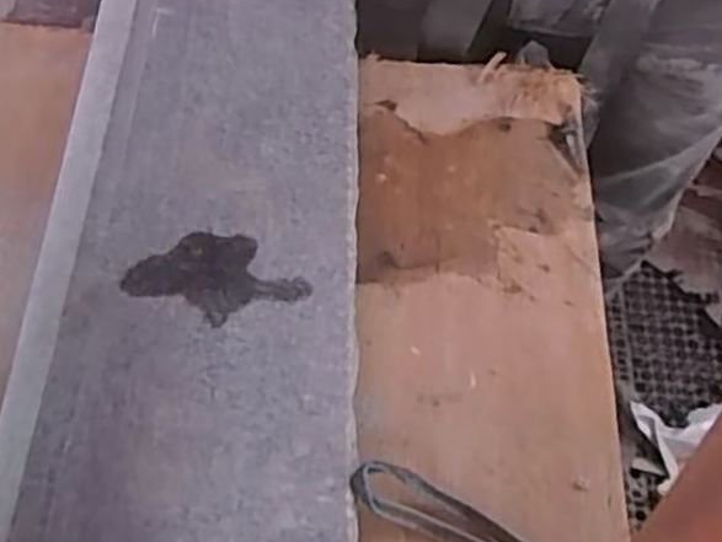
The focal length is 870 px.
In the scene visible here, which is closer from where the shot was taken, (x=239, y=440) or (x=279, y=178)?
(x=239, y=440)

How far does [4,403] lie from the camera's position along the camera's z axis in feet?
1.18

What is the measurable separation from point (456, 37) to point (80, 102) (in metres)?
0.22

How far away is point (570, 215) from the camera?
43.2cm

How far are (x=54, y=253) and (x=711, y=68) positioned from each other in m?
0.42

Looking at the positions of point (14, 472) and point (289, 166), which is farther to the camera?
point (289, 166)

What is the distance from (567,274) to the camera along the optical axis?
41.5cm

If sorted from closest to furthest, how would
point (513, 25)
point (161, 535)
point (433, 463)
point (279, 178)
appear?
point (161, 535) → point (433, 463) → point (279, 178) → point (513, 25)

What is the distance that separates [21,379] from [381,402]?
5.96 inches

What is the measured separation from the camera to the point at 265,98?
431mm

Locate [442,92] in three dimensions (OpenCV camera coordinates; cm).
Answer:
(4.3, -9.6, 46.5)

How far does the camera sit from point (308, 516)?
0.33m

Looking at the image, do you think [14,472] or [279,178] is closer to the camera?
[14,472]

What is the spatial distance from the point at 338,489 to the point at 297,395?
0.133 feet

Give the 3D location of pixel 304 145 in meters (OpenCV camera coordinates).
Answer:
(-0.028, -0.061, 0.419)

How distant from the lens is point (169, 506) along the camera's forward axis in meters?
0.33

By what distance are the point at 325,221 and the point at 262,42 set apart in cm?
11.8

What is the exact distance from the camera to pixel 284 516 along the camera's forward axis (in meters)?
0.33

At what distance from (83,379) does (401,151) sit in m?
0.19

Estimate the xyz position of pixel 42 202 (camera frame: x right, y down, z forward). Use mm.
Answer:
(-156, -34, 413)

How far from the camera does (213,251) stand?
1.266 feet

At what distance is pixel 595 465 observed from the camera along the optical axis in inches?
14.57

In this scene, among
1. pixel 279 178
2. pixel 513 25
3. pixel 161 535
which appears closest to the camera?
pixel 161 535
